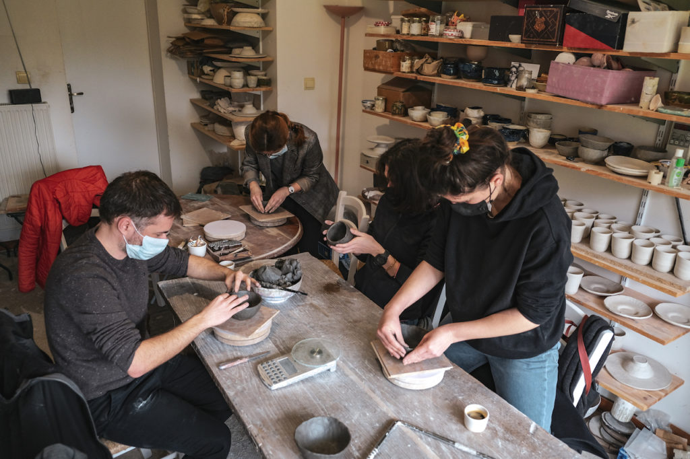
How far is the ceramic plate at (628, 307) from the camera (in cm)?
255.7
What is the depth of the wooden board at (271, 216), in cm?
302.5
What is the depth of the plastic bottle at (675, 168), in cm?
220.7
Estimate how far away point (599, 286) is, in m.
2.723
